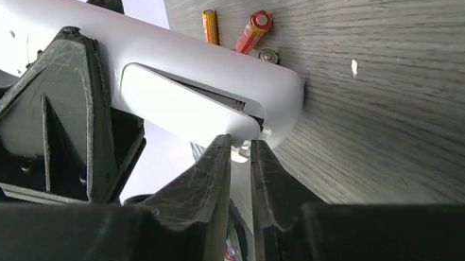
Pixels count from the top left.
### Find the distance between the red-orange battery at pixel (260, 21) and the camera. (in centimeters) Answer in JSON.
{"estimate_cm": 17.4}

